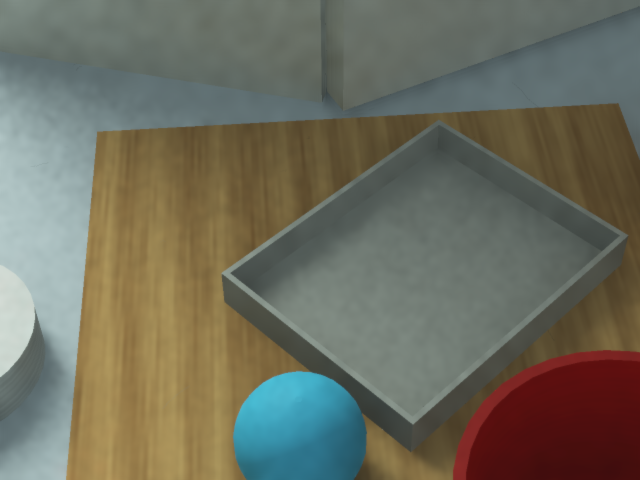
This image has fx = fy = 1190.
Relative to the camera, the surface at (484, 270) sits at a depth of 16.6 inches.
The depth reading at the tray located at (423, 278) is 16.5 inches.
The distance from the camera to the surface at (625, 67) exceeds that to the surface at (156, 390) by 4.5 inches.
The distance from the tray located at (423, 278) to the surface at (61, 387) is 5.1 inches.
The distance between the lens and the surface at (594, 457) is 12.5 inches.
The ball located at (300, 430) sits 13.2 inches from the camera.
